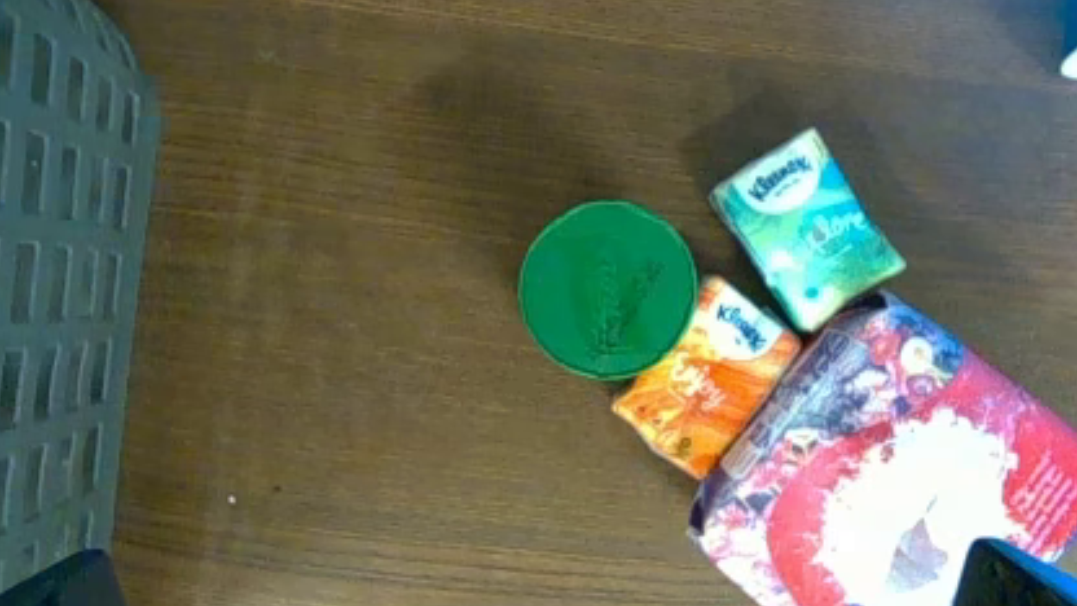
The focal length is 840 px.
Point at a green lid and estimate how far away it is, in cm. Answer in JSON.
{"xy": [609, 278], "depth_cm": 31.0}
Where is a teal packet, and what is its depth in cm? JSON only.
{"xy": [788, 205], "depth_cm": 36.1}
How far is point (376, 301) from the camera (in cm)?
39.6
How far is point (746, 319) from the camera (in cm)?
36.6
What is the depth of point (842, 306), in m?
0.364
